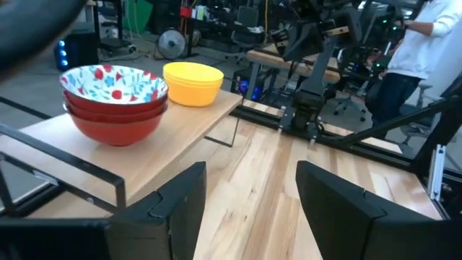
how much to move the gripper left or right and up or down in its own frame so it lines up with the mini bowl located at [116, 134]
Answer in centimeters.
Move 14.3 cm to the left and 3.8 cm down.
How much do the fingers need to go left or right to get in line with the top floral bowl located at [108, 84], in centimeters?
My estimate is 18.5 cm to the left.
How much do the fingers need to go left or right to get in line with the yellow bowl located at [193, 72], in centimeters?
My estimate is 9.4 cm to the left.
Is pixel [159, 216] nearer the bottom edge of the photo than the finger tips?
Yes.
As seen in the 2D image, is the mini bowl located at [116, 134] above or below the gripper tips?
In the 2D image, the mini bowl located at [116, 134] is above the gripper tips.
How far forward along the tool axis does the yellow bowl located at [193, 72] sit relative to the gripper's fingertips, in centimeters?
Roughly 40.7 cm ahead of the tips.
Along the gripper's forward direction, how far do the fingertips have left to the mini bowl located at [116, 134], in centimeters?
15.2 cm in the pointing direction.
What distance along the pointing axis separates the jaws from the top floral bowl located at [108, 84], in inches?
9.2 in along the approach axis.
